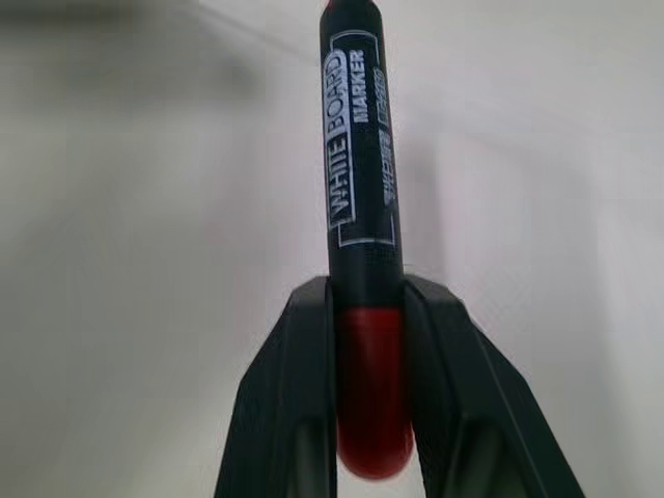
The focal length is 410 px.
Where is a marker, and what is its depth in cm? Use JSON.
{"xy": [375, 438], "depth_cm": 7.9}
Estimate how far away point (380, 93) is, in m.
0.097
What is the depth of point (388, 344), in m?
0.082
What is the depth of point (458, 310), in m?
0.074
